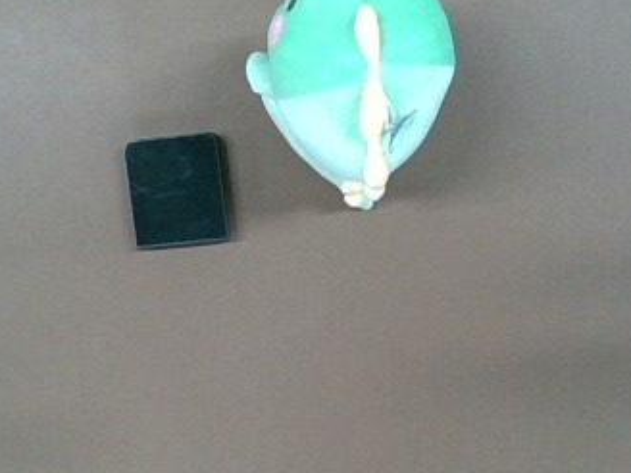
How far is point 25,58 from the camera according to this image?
0.559 meters

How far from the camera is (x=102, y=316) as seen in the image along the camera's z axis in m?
0.590

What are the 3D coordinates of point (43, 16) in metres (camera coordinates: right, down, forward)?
(-0.206, -0.167, 0.555)

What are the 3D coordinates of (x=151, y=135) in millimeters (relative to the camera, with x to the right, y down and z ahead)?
(-127, -78, 570)

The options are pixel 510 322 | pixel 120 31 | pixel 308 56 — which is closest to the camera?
pixel 308 56

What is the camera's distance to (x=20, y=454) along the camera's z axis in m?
0.606

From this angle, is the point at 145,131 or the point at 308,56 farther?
the point at 145,131

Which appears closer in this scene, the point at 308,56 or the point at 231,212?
the point at 308,56

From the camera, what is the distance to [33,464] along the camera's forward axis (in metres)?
0.607

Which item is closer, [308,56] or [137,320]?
[308,56]

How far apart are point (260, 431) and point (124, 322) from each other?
0.470 feet

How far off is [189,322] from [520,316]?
26.1 cm

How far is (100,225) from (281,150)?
0.154 metres

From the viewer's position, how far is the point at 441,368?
0.599 metres

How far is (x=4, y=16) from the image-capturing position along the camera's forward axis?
0.554 metres

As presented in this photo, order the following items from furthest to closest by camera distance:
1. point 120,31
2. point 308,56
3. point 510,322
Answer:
point 510,322, point 120,31, point 308,56

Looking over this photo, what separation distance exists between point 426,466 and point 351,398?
8.5 cm

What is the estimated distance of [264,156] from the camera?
22.59 inches

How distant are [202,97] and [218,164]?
0.053 meters

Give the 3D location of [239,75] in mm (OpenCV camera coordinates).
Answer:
(-58, -121, 565)

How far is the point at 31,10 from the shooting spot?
554 mm

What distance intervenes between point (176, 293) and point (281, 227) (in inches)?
3.92

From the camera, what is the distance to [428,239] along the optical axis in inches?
23.00
